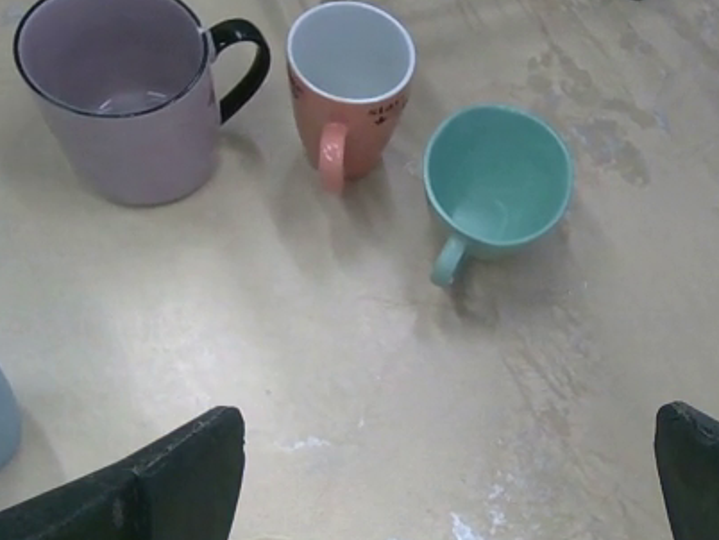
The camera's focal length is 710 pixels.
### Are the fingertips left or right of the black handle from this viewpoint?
right

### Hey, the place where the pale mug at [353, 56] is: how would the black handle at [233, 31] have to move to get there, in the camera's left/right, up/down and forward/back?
6.0 centimetres right / 0.4 centimetres down / 2.5 centimetres forward

